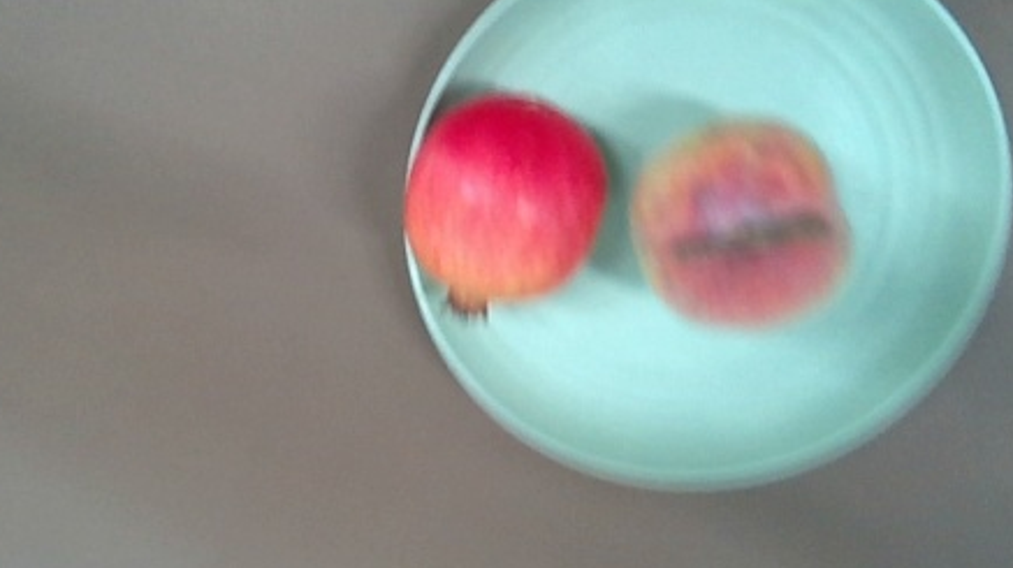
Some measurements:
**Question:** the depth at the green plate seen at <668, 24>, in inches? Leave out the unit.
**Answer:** 13.9

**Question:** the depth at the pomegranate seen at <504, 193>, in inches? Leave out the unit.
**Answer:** 12.5

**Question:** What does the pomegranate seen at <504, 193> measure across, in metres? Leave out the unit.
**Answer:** 0.077

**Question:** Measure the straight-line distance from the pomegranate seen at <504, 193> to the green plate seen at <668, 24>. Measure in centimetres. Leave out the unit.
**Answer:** 10.5

